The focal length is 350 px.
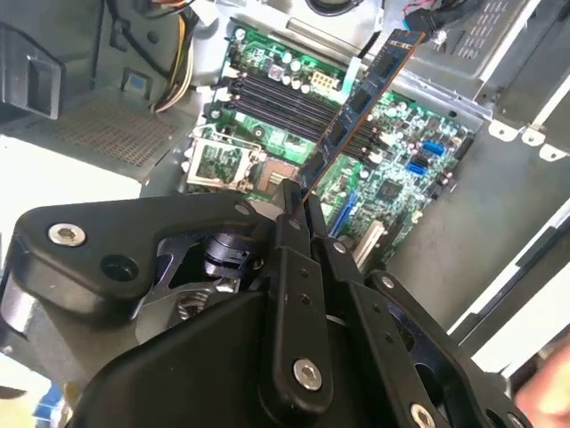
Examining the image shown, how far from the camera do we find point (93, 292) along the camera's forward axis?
62mm

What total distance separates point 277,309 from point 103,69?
33.0cm

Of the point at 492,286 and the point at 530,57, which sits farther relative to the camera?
the point at 530,57

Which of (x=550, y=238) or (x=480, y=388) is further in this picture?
(x=550, y=238)

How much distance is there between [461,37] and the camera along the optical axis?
22.6cm

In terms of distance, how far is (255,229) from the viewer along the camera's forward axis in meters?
0.11

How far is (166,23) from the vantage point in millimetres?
299

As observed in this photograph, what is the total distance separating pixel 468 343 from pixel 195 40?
0.33m

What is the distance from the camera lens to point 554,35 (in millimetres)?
288

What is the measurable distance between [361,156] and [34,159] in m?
0.26

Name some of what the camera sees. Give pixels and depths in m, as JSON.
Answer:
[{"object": "ram", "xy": [358, 107], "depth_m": 0.144}]

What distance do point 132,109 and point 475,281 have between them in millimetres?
319

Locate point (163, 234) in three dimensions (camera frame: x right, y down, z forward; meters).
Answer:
(-0.029, 0.005, 0.084)

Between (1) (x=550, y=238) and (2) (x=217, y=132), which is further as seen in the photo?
(2) (x=217, y=132)

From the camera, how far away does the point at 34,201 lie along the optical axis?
0.703ft

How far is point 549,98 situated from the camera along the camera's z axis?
185 mm

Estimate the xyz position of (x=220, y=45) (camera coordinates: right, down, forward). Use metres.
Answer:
(-0.056, -0.147, 0.308)

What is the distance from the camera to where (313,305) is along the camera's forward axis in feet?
0.27
